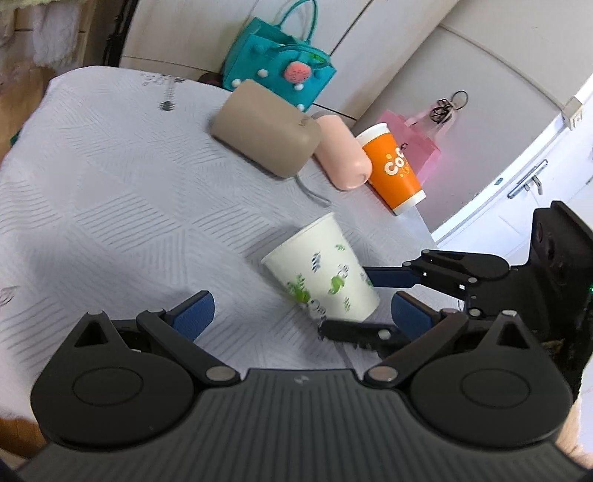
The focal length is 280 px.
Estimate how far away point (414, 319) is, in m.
0.114
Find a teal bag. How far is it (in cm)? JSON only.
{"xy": [282, 62], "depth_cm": 66.9}
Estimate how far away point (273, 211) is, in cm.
27.7
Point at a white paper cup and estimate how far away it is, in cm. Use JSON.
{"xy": [315, 265], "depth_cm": 18.9}
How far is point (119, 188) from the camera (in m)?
0.190
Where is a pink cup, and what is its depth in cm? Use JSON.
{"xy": [340, 154], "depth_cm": 34.7}
